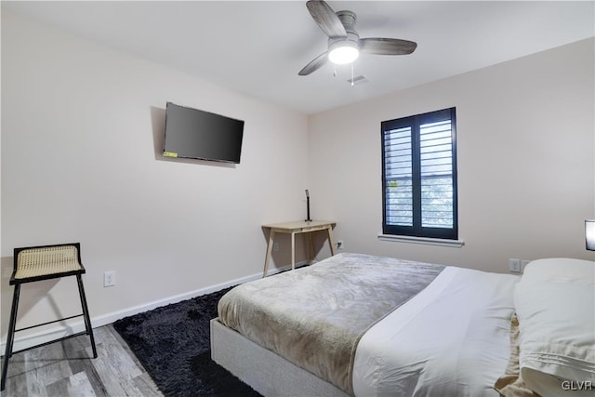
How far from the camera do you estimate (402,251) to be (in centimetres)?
326

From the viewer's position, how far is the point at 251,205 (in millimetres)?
3428

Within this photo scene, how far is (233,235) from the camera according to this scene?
3.23 metres

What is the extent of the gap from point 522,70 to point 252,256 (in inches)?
136

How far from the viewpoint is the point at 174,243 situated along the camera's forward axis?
2.71m

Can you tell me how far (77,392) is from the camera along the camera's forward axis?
146cm

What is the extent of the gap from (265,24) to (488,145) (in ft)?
7.90

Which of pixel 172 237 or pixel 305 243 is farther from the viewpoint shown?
pixel 305 243

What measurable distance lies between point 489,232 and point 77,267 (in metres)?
3.57

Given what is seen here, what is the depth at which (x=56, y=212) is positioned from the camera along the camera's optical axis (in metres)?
2.05

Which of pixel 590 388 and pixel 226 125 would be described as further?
pixel 226 125

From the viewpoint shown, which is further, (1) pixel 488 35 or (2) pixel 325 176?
(2) pixel 325 176

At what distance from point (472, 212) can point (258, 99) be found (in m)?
2.85

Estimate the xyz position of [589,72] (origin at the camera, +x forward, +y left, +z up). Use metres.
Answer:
(2.24, -2.45, 1.06)

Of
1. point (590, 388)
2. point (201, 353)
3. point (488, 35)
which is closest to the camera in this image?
point (590, 388)

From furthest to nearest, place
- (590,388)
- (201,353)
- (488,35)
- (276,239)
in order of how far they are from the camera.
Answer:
(276,239) → (488,35) → (201,353) → (590,388)

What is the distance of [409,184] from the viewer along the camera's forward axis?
10.6 feet

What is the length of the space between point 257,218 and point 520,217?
282 centimetres

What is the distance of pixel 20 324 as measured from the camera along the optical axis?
190 centimetres

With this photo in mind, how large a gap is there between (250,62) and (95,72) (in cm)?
132

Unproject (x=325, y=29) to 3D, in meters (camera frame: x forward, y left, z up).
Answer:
(1.77, -0.19, 1.12)

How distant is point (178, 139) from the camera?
2631mm

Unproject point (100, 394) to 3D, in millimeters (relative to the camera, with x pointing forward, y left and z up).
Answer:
(1446, 1067, -1064)
